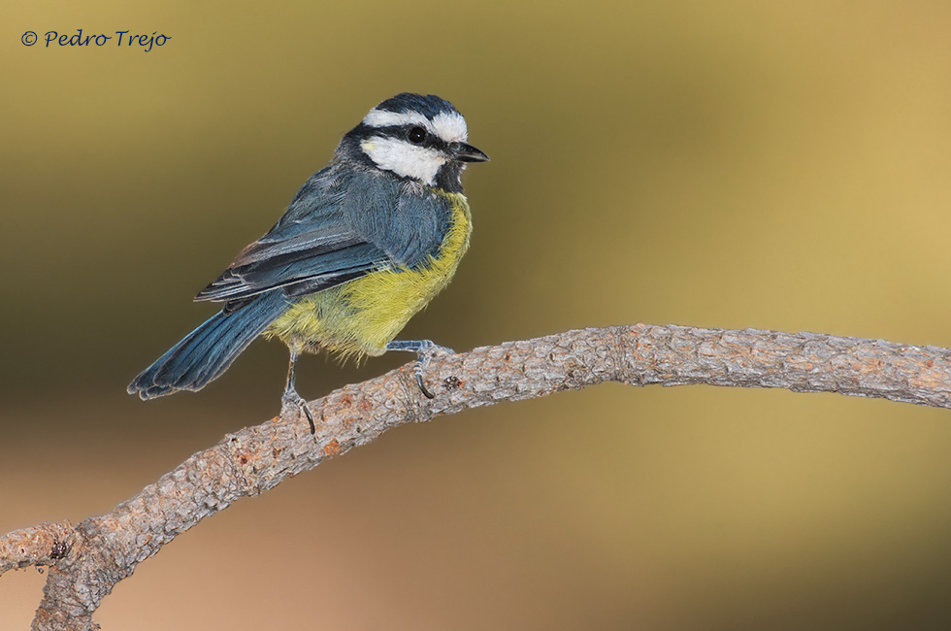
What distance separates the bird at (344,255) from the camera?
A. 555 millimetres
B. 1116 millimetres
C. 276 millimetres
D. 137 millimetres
C
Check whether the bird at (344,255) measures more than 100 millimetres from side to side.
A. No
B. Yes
A
